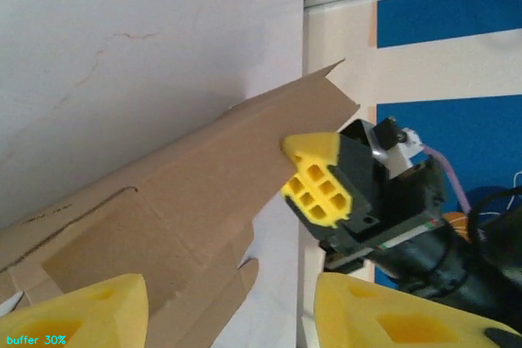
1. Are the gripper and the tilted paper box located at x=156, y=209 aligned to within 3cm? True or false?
false
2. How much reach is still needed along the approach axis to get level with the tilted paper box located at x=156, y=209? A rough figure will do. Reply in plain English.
In the pointing direction, the distance still to close between the jaws and the tilted paper box located at x=156, y=209 is 8cm.
